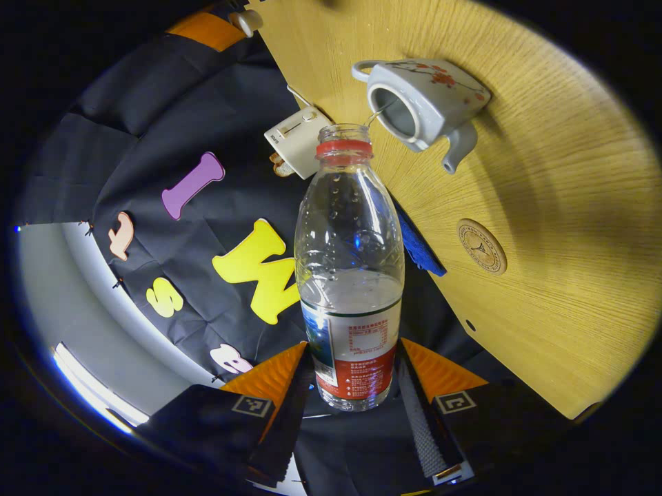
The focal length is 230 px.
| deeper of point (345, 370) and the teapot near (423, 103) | Point (345, 370) |
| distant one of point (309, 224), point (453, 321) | Point (453, 321) |
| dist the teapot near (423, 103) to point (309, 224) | 3.3 inches |
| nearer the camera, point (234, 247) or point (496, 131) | Point (496, 131) |
